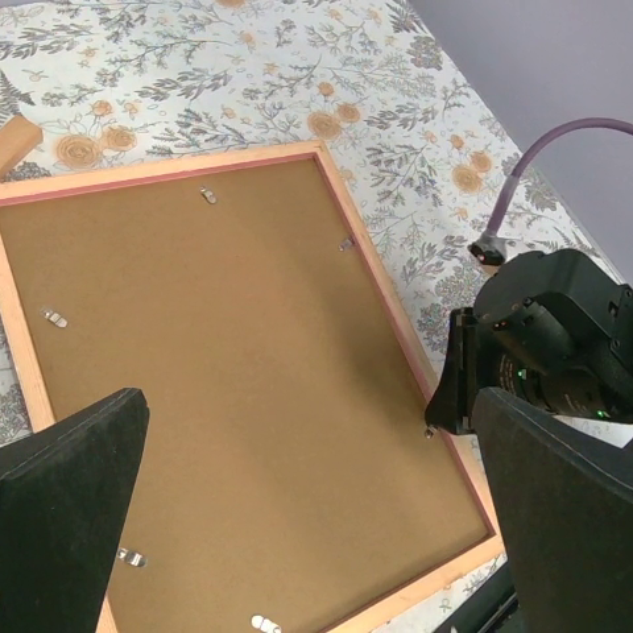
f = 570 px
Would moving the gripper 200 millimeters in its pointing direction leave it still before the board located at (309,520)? no
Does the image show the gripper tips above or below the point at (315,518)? above
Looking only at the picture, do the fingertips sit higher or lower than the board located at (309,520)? higher
